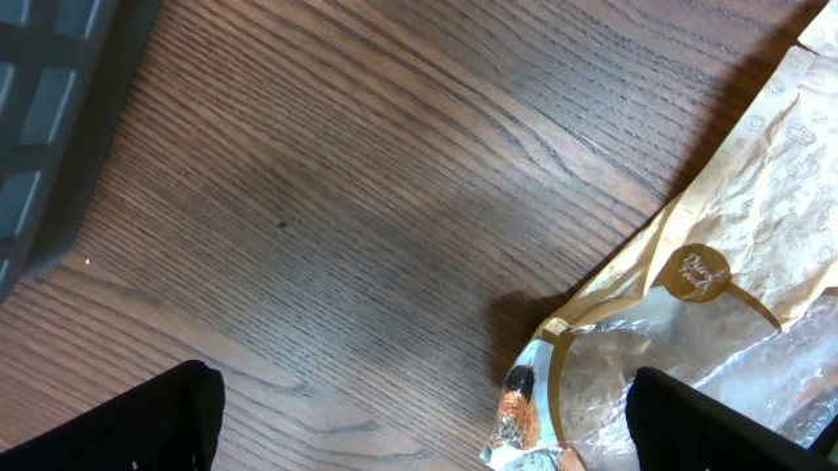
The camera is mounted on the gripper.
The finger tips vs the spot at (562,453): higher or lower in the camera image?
higher

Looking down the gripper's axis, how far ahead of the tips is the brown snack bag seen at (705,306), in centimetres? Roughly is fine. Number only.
6

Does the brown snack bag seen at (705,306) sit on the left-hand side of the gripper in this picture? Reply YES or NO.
NO

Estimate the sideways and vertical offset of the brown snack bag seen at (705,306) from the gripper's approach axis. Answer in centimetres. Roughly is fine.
right by 11, then down by 2

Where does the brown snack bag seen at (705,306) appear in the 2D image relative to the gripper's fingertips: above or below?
above

